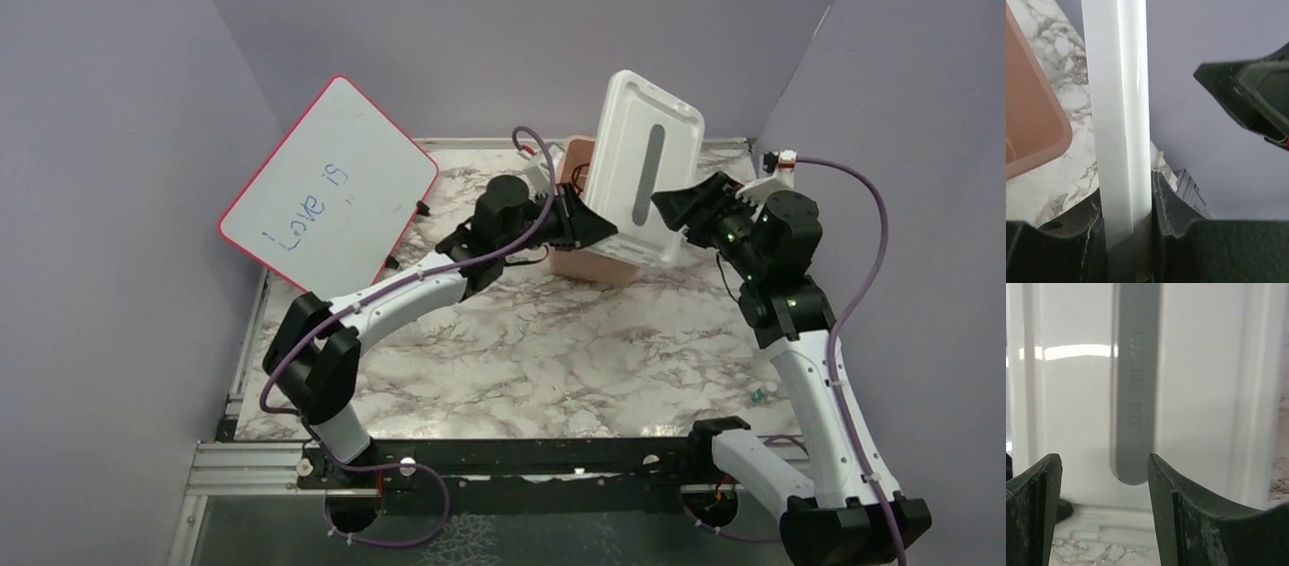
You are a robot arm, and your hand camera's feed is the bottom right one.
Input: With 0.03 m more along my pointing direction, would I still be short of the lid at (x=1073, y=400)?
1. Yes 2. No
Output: 1
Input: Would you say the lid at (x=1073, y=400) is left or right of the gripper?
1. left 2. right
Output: 1
